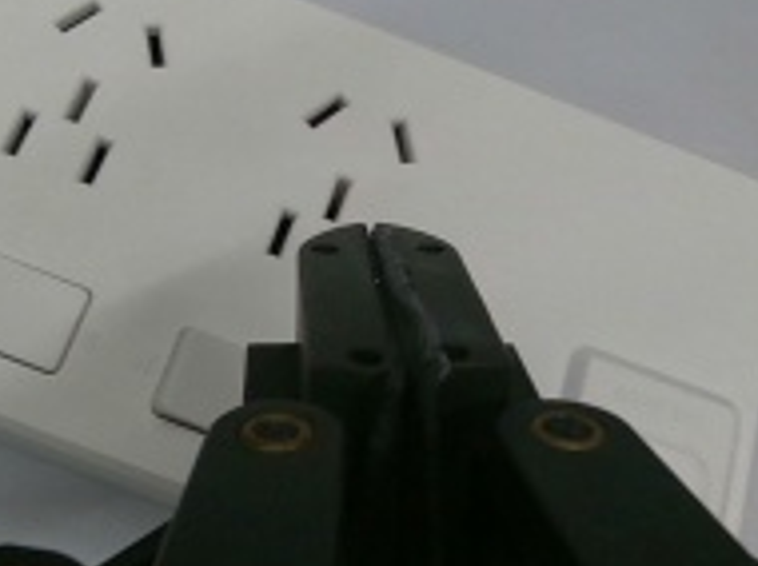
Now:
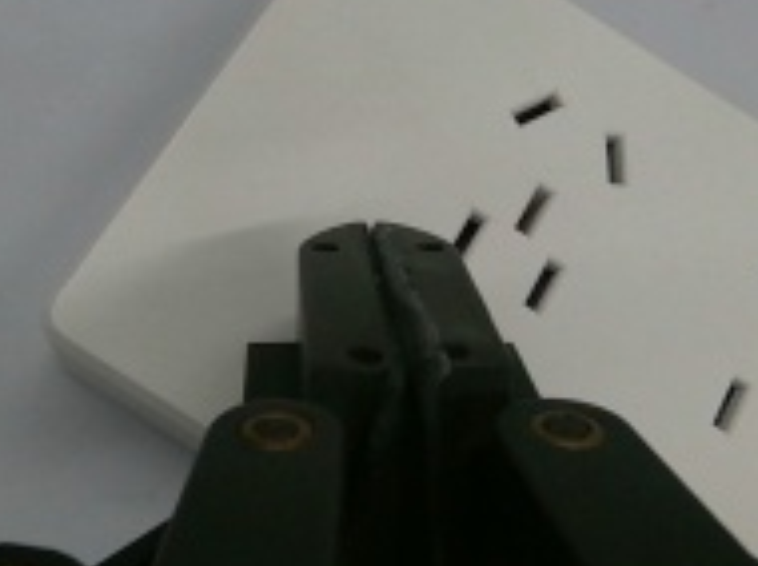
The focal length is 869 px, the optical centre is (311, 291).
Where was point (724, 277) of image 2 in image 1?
[15, 31]
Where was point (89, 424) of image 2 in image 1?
out of view
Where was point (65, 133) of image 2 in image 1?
out of view
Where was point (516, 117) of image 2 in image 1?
out of view
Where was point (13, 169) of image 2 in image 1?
out of view
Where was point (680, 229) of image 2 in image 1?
out of view
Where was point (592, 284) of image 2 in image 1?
out of view
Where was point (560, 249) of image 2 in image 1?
out of view
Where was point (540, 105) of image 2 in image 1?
out of view
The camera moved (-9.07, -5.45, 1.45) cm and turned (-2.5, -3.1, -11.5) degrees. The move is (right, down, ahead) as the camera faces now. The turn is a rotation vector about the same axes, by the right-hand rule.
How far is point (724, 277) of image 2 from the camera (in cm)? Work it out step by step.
In image 1: (15, 31)
Lens distortion: small
With the camera's turn undone = (15, 31) rotated by (2.5, 3.1, 11.5) degrees = (123, -56)
Parallax in x = 123 - 724 = -601 px
Pixels from centre = 123 - 311 = -188 px
Depth = (focal length * move right - pixels from centre * move ahead) / parallax = (869 * (-9.07) - (-188) * 1.45) / (-601) = (-7881.83 - (-272.6)) / (-601) = -7609.23 / (-601) = 12.7 cm
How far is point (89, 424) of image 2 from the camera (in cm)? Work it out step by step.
In image 1: out of view, so can't triangulate
Depth by eye ≈ 13.2 cm
